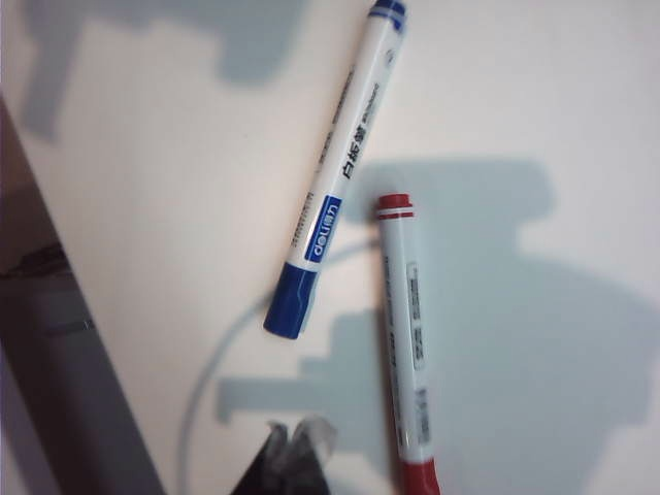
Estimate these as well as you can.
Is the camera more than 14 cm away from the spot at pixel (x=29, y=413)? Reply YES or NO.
YES
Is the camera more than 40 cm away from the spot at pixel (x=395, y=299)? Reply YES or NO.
NO
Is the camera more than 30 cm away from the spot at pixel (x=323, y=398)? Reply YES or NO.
NO
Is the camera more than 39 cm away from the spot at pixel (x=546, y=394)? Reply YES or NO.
NO
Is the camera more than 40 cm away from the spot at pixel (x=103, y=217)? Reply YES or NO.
NO
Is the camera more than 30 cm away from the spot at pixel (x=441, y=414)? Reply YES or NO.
NO
